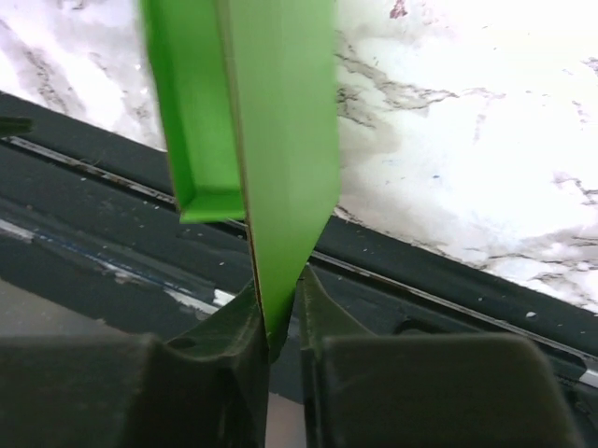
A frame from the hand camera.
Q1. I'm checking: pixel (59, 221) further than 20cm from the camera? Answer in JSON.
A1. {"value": true}

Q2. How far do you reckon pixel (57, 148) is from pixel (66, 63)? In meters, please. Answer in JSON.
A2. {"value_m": 0.060}

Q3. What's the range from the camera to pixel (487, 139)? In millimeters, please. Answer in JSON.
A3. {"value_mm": 180}

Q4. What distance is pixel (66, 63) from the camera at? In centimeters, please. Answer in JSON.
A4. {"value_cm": 21.6}

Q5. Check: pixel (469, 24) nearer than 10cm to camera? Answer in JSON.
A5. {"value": false}

